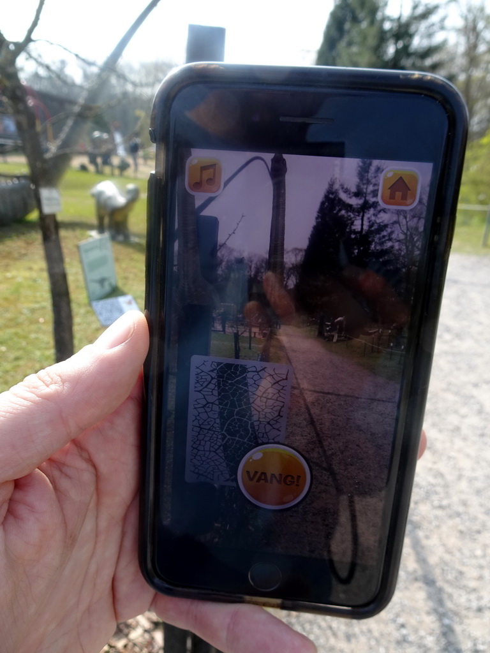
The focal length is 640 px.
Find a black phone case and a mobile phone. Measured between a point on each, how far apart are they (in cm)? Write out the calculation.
Black phone case: pixel (425, 298), depth ≈ 16.6 cm
Mobile phone: pixel (293, 326), depth ≈ 17.0 cm
Gap in the image plane ≈ 3.5 cm
Depth gap = 17.0 - 16.6 = 0.4 cm
Total distance = √(gap in the image plane² + depth gap²) = √(3.5² + 0.4²) = 3.5 cm
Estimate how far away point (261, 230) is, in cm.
16.3
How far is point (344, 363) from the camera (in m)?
0.17
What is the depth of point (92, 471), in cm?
18.6
